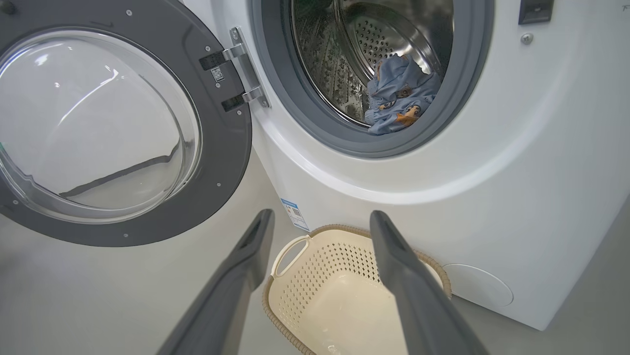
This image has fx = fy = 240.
- Looking at this photo, is point <572, 11> or point <274, 286> farther from where the picture was taken?
= point <274, 286>
- Is point <536, 268> nearer to the camera than point <255, 232>, or the other way round?
= point <255, 232>
- For this image, determine the depth of point <65, 203>. I need it in centimetres.
= 34.8
- How far would I have to move to get from point <65, 203> to point <572, 11> in a straight line? I need it in centimetres.
= 61.9
- How far off is point <74, 187> from whoever took this picture? I need it in centimetres.
= 34.6
- From the camera, how far is point <486, 332>? I need it in centimetres.
= 36.8
